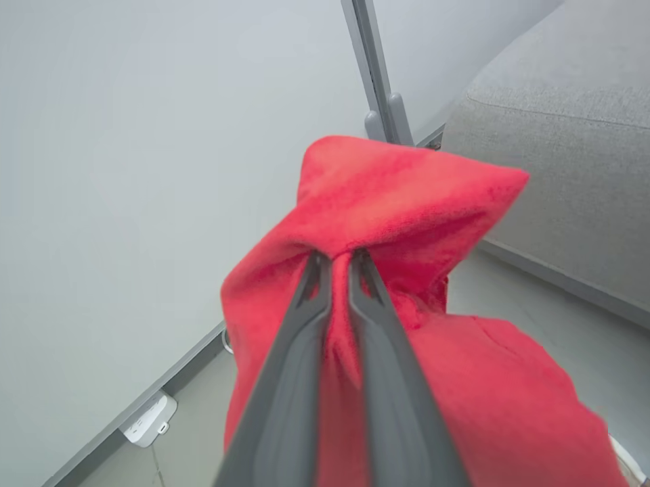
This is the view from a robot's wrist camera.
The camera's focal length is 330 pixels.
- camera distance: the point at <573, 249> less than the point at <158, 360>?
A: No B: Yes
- B
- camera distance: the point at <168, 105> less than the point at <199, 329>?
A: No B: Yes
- B
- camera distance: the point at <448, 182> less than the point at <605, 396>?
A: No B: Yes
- B
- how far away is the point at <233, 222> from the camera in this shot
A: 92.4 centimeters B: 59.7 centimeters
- B
